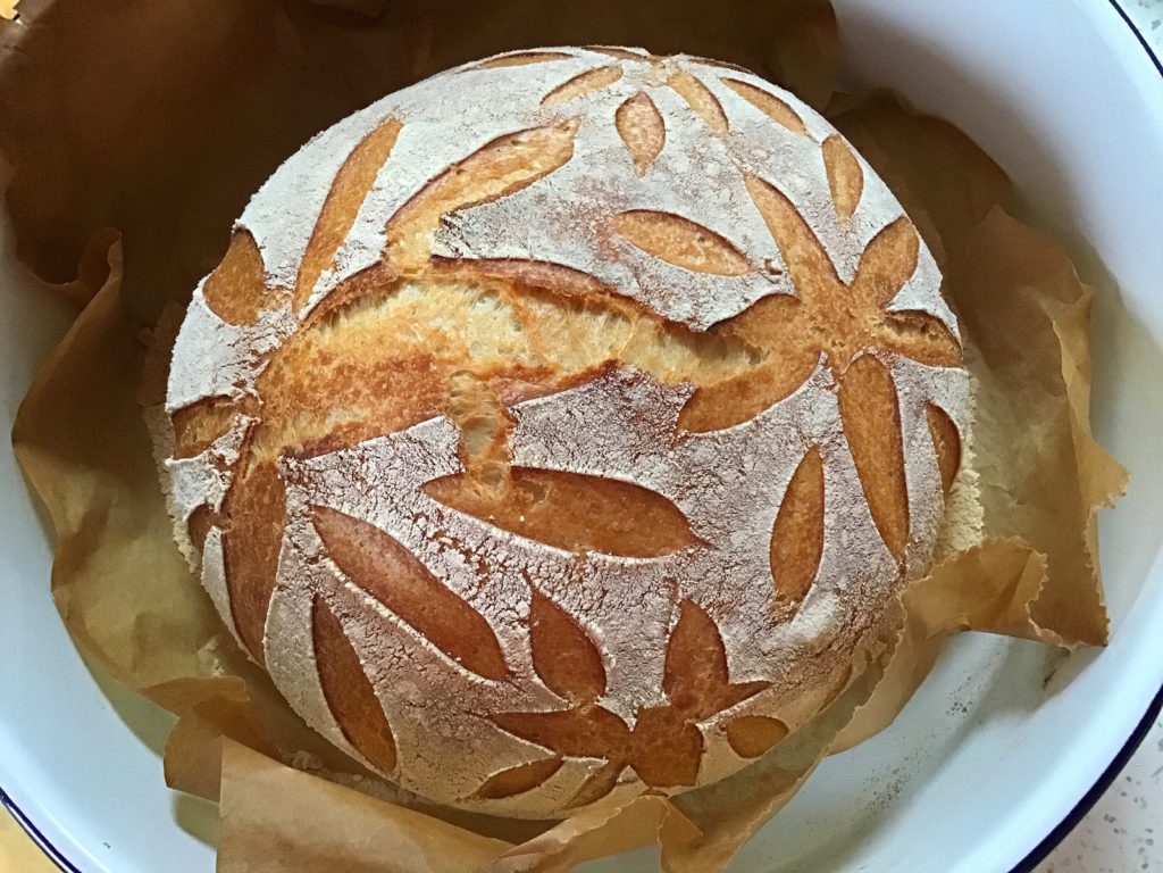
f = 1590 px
> What's the distance from my viewpoint to the round sourdough loaf at column 568, row 425?
(A) 27 centimetres
(B) 17 centimetres
(C) 67 centimetres
(D) 42 centimetres
D
> How far apart are the surface at column 432, row 213 and the round sourdough loaf at column 568, row 425 in real space, point to point?
(A) 15 centimetres
(B) 29 centimetres
(C) 4 centimetres
(D) 7 centimetres
D
> does the surface at column 396, row 679 sit further than 90 centimetres away from the lens
(A) Yes
(B) No
B
